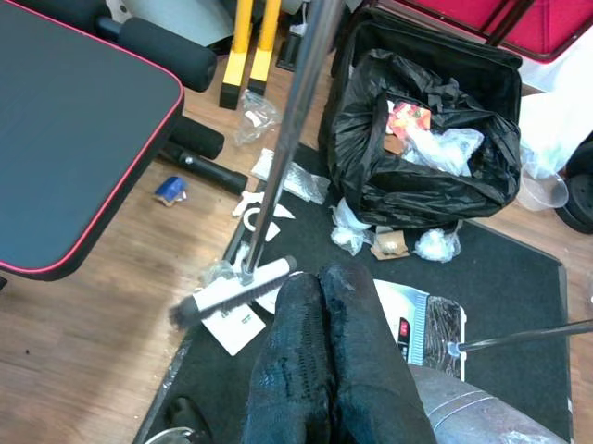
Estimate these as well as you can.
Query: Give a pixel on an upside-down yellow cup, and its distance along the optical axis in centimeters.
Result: I can't spot any upside-down yellow cup.
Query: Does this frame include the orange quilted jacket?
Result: nope
